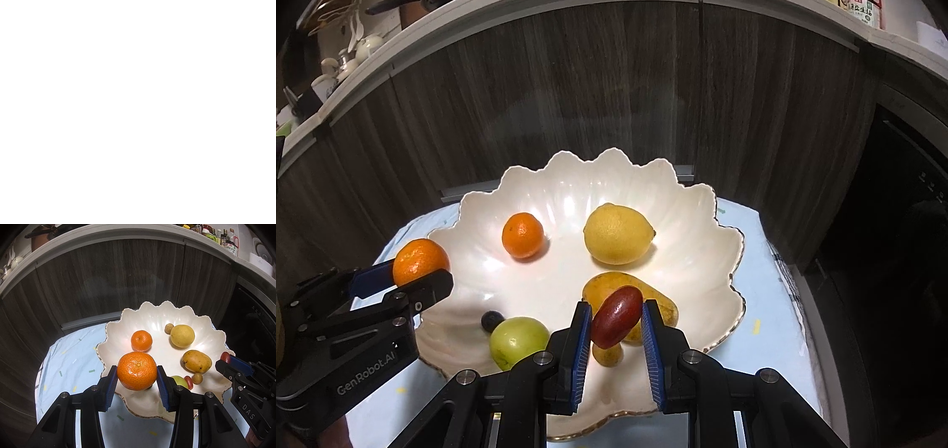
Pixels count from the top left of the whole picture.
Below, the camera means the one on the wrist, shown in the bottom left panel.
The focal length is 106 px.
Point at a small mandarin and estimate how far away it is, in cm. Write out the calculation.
Location: (141, 340)
Edges: (130, 341), (152, 341)
Span in pixels = 152 - 130 = 22 px
True span ≈ 4.7 cm
Depth = focal length × true span / span in pixels = 106 × 4.7 / 22 = 22.6 cm
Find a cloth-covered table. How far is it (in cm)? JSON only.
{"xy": [68, 358], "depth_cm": 23.6}
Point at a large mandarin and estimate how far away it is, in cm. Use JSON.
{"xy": [136, 370], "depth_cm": 9.8}
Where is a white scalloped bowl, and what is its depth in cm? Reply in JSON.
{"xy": [155, 317], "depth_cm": 27.9}
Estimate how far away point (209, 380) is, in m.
0.177
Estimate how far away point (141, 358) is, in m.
0.107
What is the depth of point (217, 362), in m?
0.122
